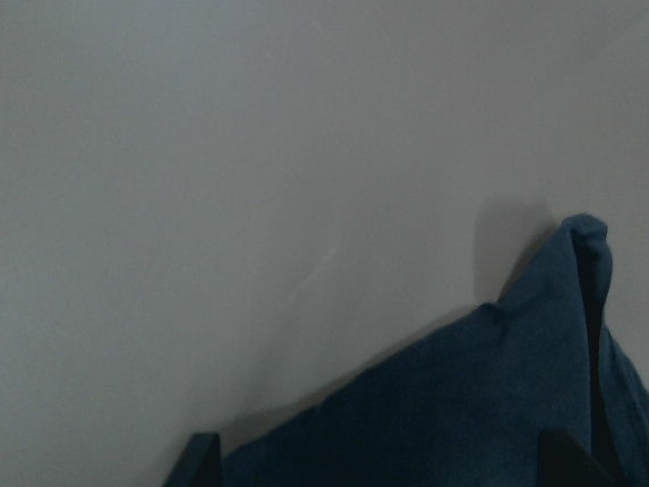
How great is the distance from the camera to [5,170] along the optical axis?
25.1 centimetres

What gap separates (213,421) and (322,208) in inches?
5.19

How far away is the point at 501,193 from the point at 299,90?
0.528 ft

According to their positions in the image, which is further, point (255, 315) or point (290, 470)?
point (255, 315)

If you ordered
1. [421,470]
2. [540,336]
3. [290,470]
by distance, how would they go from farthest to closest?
[540,336]
[421,470]
[290,470]

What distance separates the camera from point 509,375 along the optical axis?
312 mm

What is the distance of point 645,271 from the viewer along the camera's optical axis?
418mm

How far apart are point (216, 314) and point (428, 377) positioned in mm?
124

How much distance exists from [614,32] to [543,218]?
0.21 metres

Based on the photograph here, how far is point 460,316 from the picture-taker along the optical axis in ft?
1.10

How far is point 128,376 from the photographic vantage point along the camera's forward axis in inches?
10.10

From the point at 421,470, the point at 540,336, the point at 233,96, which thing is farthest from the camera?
the point at 540,336

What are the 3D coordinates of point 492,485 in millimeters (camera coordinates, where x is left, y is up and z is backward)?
(-95, -138, -294)

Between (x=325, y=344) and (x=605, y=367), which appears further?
(x=605, y=367)

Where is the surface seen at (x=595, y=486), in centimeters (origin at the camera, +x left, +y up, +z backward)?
(-5.9, -5.3, -11.2)

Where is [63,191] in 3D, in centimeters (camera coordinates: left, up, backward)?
(12.7, 2.5, -26.0)

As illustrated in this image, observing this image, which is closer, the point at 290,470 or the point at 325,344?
the point at 290,470

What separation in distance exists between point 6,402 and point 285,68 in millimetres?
229

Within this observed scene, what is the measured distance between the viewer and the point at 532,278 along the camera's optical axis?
34.1 centimetres

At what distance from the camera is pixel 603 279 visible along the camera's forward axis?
0.36 m

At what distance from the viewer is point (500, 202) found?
36.9cm

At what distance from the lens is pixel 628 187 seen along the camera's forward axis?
1.412 ft

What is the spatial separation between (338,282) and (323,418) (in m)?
0.08
